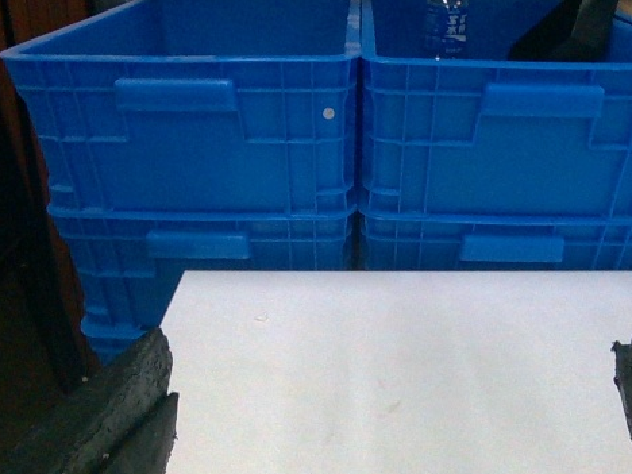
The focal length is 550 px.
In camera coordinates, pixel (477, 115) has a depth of 48.0 cm.
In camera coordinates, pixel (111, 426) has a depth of 8.5 cm.
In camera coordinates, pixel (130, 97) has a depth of 47.5 cm.
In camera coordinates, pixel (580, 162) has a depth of 50.1 cm.
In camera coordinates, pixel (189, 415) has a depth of 40.8 cm.
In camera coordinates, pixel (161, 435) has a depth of 11.0 cm.
